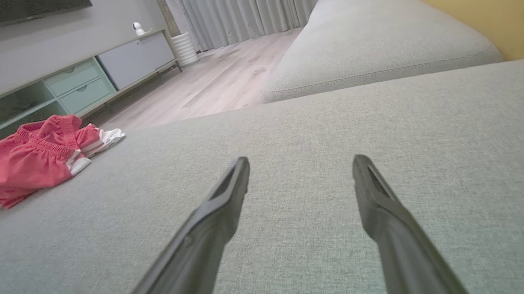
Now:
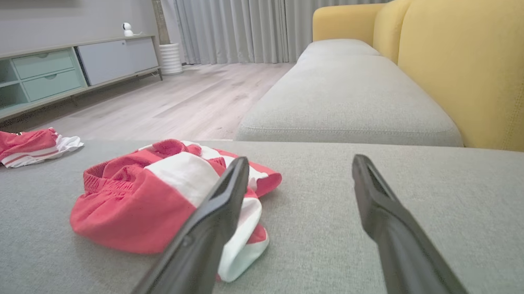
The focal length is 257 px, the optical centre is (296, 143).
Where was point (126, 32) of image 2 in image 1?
[138, 31]
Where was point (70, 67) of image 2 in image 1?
[96, 76]
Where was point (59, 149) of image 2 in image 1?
[104, 141]
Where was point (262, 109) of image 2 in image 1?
[282, 70]
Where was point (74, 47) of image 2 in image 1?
[95, 56]
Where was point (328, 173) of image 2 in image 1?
[362, 110]
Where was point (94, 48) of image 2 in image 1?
[113, 53]
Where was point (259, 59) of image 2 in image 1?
[269, 30]
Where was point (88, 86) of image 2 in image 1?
[117, 91]
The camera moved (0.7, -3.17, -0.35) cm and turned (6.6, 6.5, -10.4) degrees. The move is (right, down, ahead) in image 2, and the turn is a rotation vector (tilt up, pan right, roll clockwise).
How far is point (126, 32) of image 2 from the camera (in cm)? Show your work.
In image 1: (138, 31)
Lens distortion: small
Corrected for the turn = (138, 31) rotated by (-6.6, -6.5, 10.4) degrees = (126, 28)
Parallax in y = 28 - 32 = -4 px, too small to triangulate
Depth ~ 258.5 cm
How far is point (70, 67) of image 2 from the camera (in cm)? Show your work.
In image 1: (96, 76)
Lens distortion: too large to triangulate
Depth ~ 190.1 cm
